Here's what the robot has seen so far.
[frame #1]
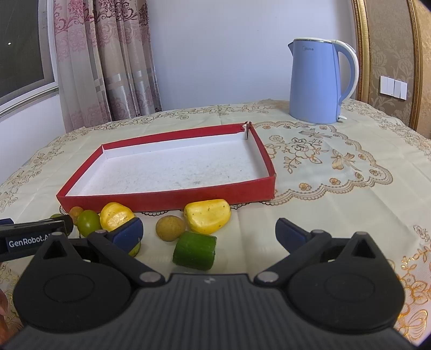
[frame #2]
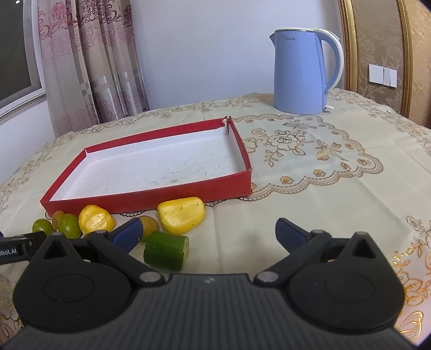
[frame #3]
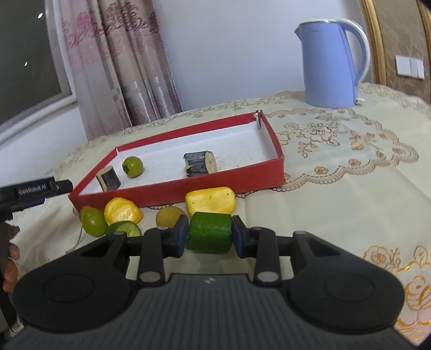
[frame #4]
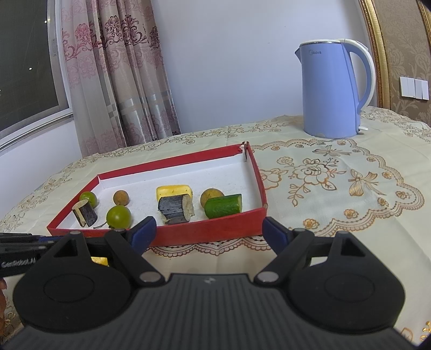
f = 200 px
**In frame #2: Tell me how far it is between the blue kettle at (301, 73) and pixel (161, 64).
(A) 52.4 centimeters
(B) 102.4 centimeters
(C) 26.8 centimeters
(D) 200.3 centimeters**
(B)

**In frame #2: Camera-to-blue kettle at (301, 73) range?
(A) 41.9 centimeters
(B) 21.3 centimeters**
(A)

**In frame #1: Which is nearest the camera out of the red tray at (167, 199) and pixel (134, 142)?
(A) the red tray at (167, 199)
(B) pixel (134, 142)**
(A)

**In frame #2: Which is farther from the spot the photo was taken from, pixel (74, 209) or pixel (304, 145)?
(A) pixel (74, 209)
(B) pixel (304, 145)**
(B)

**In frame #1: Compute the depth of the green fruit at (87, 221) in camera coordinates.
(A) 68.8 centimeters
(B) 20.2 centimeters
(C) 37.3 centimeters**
(B)

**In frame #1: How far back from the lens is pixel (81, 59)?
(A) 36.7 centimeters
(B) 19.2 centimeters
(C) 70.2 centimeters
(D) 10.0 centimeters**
(C)

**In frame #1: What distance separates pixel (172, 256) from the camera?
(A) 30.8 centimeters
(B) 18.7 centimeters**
(B)

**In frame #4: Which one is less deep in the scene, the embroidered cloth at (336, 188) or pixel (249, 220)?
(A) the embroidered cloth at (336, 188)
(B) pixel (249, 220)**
(B)

